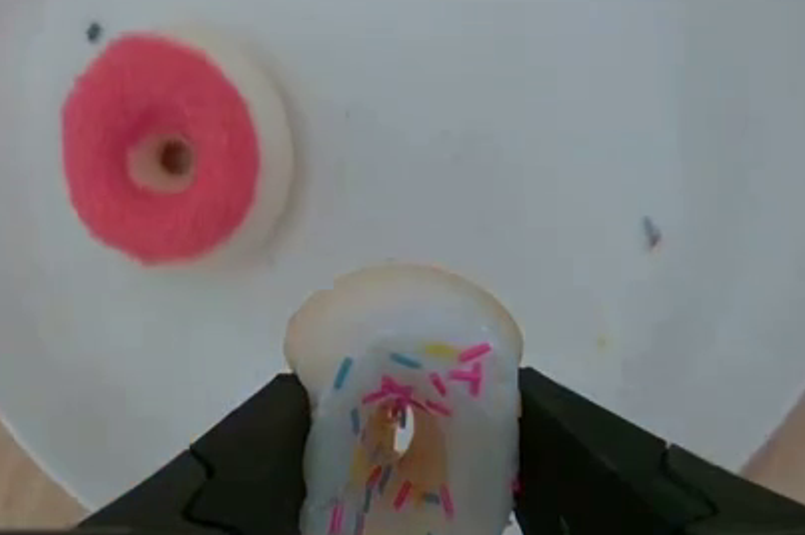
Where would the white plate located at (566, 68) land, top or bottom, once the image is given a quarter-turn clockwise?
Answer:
Bottom.
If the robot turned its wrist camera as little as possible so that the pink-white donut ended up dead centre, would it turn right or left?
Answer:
Left.
